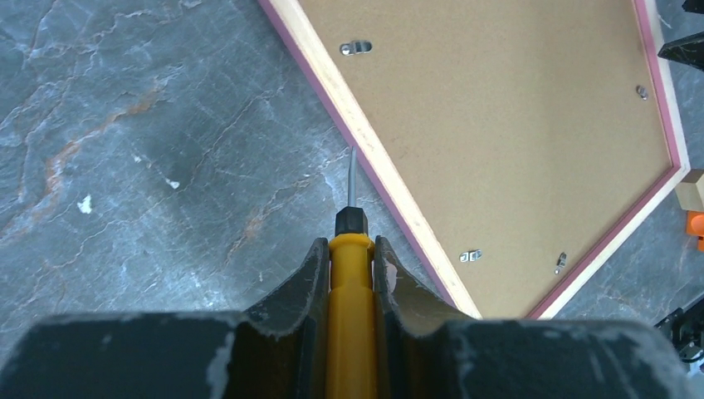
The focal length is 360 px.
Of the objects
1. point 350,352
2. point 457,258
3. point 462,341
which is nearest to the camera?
point 462,341

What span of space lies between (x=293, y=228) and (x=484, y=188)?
0.168 m

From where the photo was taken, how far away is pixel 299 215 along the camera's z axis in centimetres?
25.8

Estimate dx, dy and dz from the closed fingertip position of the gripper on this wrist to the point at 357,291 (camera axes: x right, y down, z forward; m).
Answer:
(0.002, 0.007, -0.048)

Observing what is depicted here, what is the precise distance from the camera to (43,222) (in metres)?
0.200

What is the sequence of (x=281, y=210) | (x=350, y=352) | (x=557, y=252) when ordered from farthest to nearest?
(x=557, y=252), (x=281, y=210), (x=350, y=352)

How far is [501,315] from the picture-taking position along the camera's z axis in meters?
0.345

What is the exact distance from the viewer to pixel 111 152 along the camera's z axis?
0.207 metres

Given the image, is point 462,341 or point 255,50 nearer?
point 462,341

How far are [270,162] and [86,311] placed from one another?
14.3 cm

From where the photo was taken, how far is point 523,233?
33.9 cm

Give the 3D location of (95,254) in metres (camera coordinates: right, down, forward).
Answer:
(-0.156, 0.032, 0.212)

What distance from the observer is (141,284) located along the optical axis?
224 mm

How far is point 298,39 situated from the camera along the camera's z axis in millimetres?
230

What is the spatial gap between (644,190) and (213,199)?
0.467 m

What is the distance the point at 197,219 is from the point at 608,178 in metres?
0.406

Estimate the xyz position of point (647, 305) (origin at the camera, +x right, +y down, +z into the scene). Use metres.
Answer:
(0.378, 0.136, 0.463)

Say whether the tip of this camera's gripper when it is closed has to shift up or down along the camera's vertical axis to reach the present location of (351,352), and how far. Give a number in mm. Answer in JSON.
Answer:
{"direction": "down", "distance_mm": 18}

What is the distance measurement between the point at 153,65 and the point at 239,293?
0.155 metres

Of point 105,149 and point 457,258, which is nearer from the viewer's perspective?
point 105,149

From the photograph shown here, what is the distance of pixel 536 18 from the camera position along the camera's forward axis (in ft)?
1.009

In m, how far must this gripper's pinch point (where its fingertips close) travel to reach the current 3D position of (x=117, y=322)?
0.118

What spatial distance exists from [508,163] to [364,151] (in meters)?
0.142

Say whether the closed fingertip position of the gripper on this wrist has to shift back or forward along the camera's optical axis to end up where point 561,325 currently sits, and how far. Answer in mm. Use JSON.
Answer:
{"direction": "back", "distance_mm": 116}

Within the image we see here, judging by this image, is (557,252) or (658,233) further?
(658,233)

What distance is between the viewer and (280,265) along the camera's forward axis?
10.18 inches

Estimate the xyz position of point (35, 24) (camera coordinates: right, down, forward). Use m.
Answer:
(-0.167, -0.091, 0.185)
